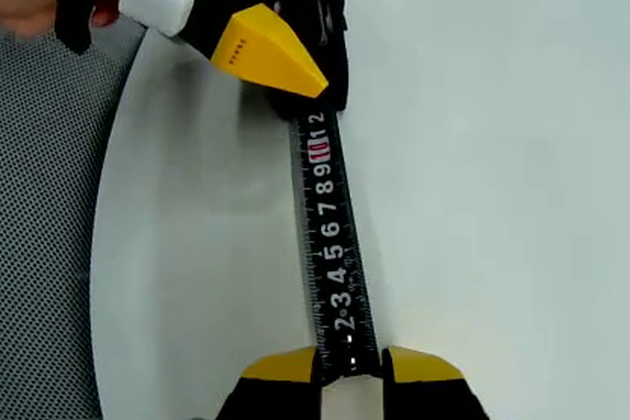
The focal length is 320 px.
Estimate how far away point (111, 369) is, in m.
0.129
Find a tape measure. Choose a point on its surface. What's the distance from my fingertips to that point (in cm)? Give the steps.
Where the fingertips would meet: pixel (364, 343), depth ~ 12.5 cm
Tape measure: pixel (347, 349), depth ~ 11.4 cm
Ahead = object depth - fingertip depth = 11.4 - 12.5 = -1.1 cm
Right of the fingertips ~ -0.7 cm
Down from the fingertips ~ -0.3 cm
Total distance = sqrt(ahead**2 + right**2 + down**2) = sqrt((-1.1)**2 + (-0.7)**2 + (-0.3)**2) = 1.3 cm
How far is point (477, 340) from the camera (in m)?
0.129
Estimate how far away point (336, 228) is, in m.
0.136
